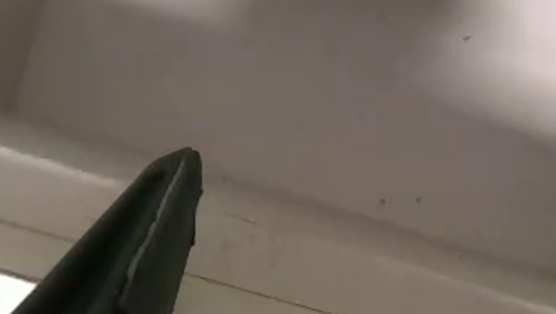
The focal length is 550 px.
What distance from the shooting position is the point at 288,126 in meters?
0.27

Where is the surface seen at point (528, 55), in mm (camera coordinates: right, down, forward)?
(126, -52, 261)

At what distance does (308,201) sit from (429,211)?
6.1 cm

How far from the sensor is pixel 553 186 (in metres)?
0.26

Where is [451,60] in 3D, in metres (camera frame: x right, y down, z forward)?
(0.087, -0.048, 0.265)

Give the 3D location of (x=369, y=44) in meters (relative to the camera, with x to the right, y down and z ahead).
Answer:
(0.046, -0.056, 0.269)

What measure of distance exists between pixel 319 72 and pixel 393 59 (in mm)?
37

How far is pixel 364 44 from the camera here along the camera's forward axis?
0.27m

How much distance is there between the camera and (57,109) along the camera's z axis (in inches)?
10.89

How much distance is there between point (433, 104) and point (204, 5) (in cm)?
12.1

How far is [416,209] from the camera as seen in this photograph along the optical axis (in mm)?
264

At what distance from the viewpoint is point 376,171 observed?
26.6 cm

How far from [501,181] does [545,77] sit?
57mm

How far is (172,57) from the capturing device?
0.28 m

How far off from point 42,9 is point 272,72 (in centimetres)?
10.9

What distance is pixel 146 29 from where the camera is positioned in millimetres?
277

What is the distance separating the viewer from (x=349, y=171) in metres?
0.27

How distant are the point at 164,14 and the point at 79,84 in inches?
2.03
